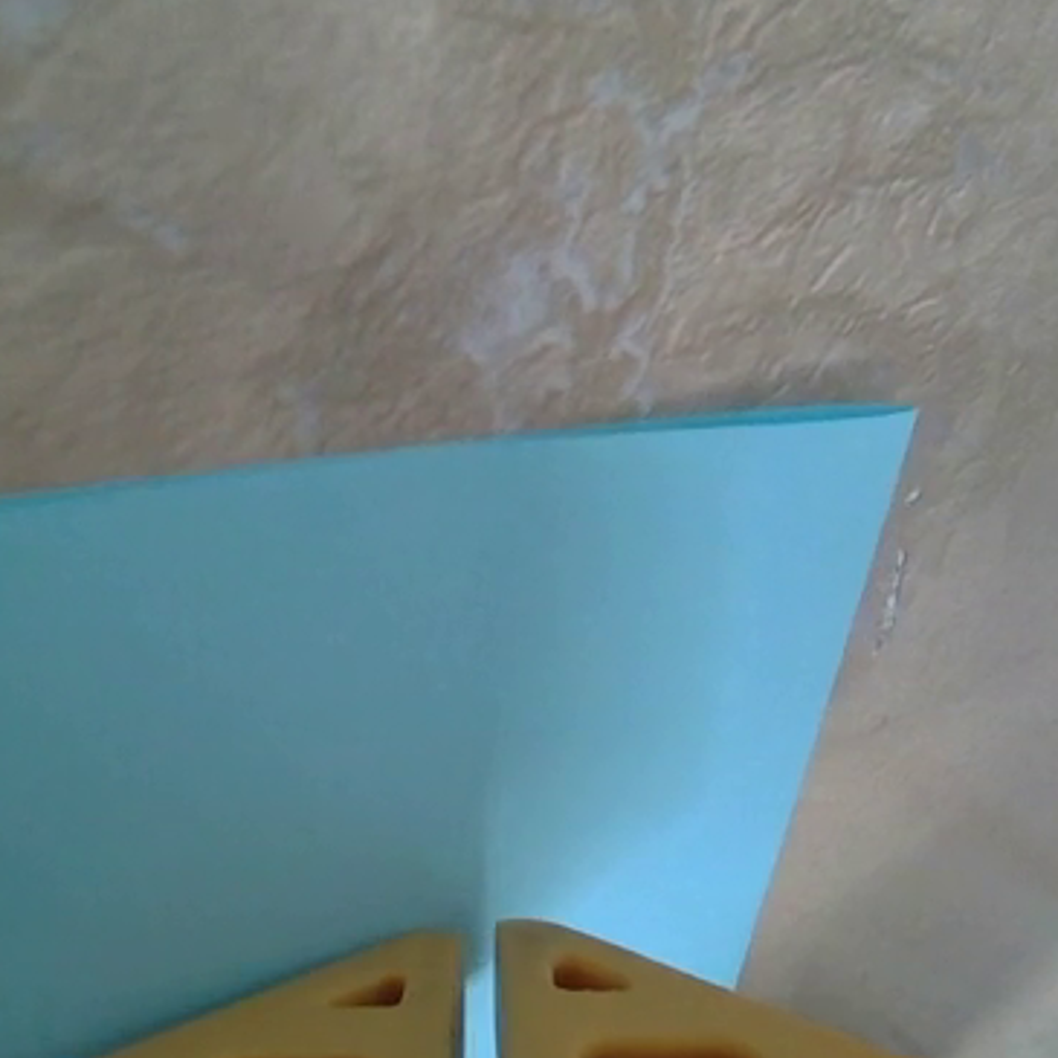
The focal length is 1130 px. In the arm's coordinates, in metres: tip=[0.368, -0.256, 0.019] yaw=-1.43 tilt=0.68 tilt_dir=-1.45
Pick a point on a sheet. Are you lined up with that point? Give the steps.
Sheet: pixel (123, 746)
Where the gripper would land, going straight down: (456, 959)
Error right in the image ≈ -0.025 m
Error up in the image ≈ 0.034 m
Image right, in the arm's axes = (cos(yaw), sin(yaw)) = (cos(-1.43), sin(-1.43)) = (0.140, -0.990)
Image up, in the arm's axes = (-sin(yaw), cos(yaw)) = (0.990, 0.140)
Move = error right * image right + error up * image up = -0.025 * (0.140, -0.990) + 0.034 * (0.990, 0.140) = (0.030, 0.030) m
New position = tip + move = (0.368, -0.256) + (0.030, 0.030) = (0.398, -0.226) m
Length of the move = sqrt(0.030^2 + 0.030^2) = 0.042 m
Lined up (within 0.02 m)? 0.042 >= 0.02, so no
